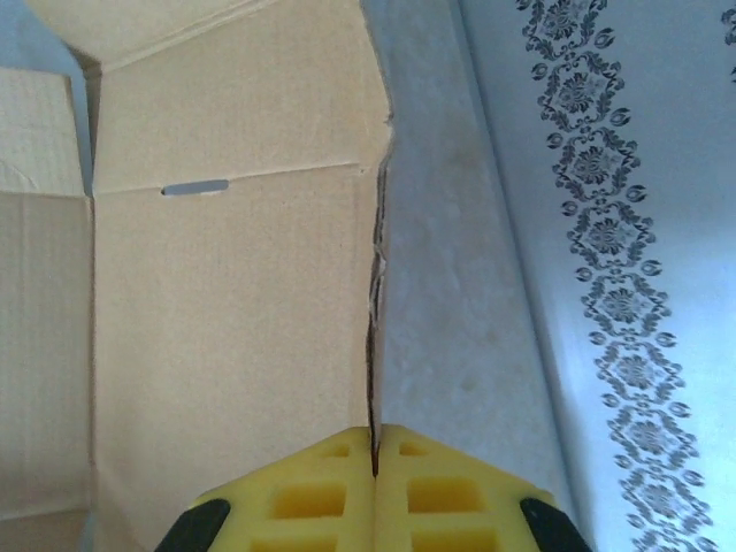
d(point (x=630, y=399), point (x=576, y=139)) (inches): 9.0
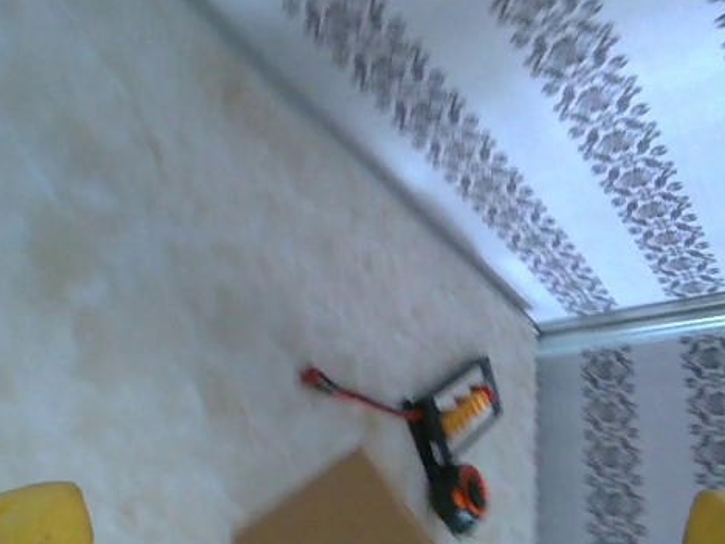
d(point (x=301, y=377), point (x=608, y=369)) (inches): 21.3
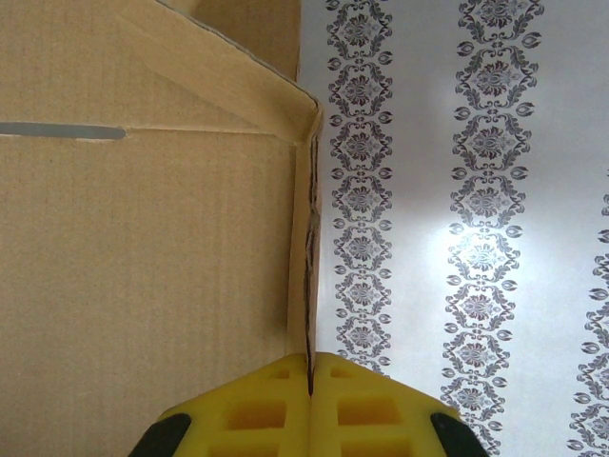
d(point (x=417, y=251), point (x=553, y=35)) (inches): 9.3
